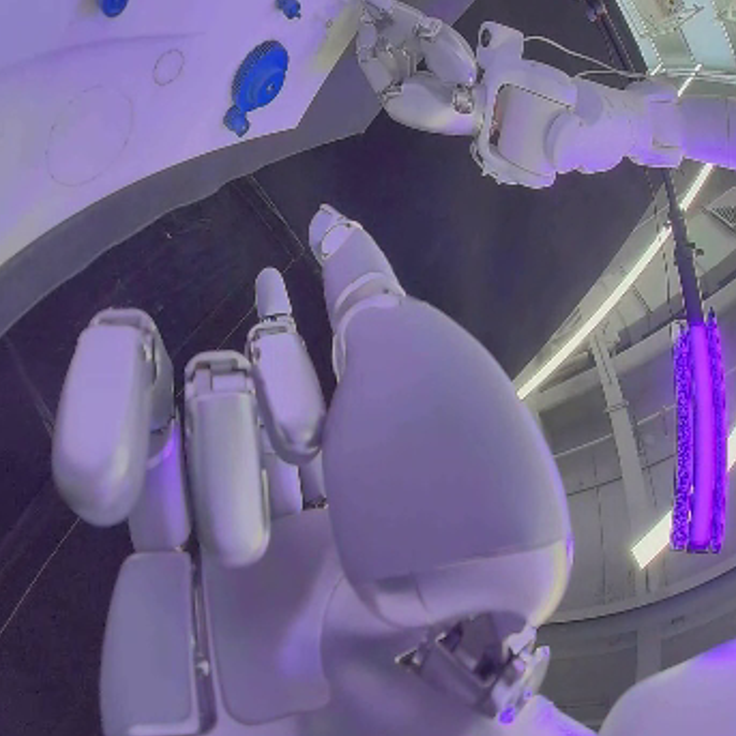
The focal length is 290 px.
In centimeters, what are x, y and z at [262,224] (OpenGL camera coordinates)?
(-32.8, 35.8, -81.7)

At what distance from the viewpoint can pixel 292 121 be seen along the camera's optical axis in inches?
13.42

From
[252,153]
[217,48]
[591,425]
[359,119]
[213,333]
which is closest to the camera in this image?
[217,48]

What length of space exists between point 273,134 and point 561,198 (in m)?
1.126

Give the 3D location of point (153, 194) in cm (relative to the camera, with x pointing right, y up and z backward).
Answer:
(-21.0, 13.3, -21.2)

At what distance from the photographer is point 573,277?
1104 mm

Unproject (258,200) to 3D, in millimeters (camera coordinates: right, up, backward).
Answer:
(-340, 415, -794)

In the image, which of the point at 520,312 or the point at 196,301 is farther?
the point at 520,312

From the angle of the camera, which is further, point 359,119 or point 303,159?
point 303,159

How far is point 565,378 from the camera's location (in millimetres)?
2486

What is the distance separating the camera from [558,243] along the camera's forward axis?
1027 mm

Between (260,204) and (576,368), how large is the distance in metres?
2.928

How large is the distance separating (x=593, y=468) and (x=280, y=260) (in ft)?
9.827

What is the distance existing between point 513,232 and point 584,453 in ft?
7.505

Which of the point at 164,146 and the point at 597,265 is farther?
the point at 597,265

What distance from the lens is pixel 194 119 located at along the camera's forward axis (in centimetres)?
18.1

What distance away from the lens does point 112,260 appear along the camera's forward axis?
508 millimetres

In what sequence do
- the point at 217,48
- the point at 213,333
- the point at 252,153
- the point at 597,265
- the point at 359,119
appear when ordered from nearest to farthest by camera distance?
the point at 217,48 < the point at 252,153 < the point at 359,119 < the point at 213,333 < the point at 597,265

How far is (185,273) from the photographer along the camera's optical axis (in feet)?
2.135

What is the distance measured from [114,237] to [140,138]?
104 mm

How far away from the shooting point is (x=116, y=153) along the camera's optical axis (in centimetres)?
13.3

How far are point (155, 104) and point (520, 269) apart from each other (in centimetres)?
124.8

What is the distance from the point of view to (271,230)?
2.762 ft
